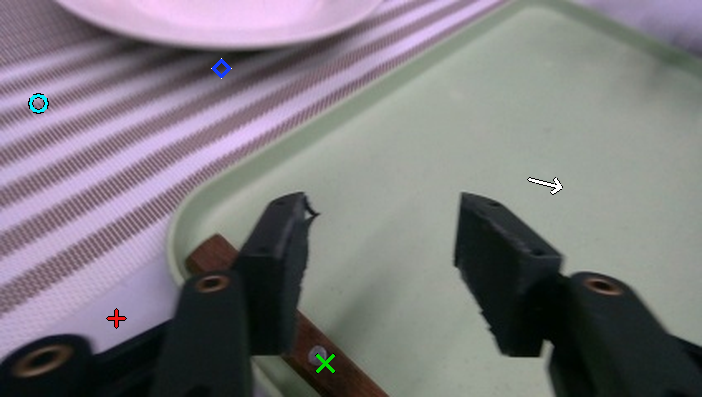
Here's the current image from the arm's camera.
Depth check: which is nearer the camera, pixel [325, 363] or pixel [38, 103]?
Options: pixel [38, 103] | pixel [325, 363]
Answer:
pixel [325, 363]
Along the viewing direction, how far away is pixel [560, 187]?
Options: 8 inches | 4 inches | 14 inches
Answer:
8 inches
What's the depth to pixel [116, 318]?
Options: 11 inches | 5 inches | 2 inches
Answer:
5 inches
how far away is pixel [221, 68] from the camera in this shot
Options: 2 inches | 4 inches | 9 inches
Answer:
9 inches
